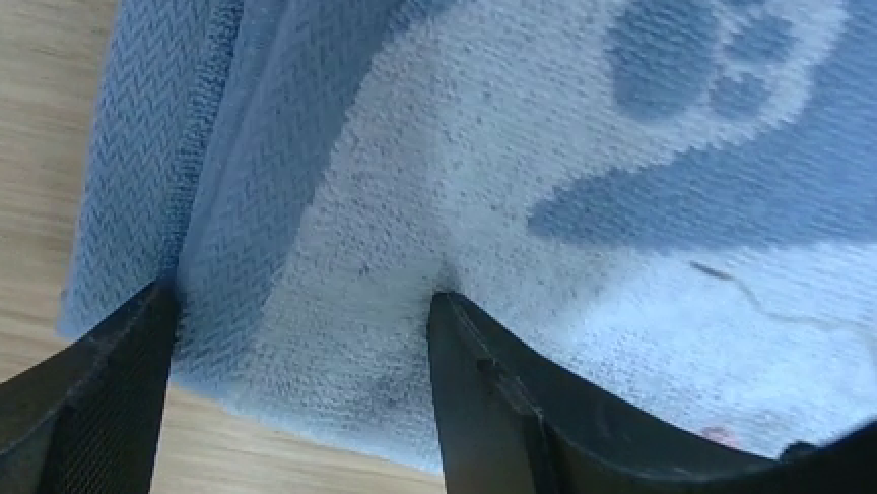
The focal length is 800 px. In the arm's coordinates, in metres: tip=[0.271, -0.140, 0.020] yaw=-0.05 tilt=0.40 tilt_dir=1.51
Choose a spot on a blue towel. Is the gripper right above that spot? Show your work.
Blue towel: pixel (589, 122)
Spot straight below the gripper: (308, 305)
Gap right in the image ≈ 0.047 m
Gap up in the image ≈ 0.036 m
Image right, in the arm's axes = (cos(yaw), sin(yaw)) = (cos(-0.05), sin(-0.05)) = (0.999, -0.050)
Image up, in the arm's axes = (-sin(yaw), cos(yaw)) = (0.050, 0.999)
Move = gap right × image right + gap up × image up = 0.047 × (0.999, -0.050) + 0.036 × (0.050, 0.999) = (0.049, 0.034) m
Goal = tip + move = (0.271, -0.140) + (0.049, 0.034) = (0.320, -0.106) m
Distance to move = √(0.049² + 0.034²) = 0.060 m
Lined up (within 0.02 m)? 0.060 ≥ 0.02, so no
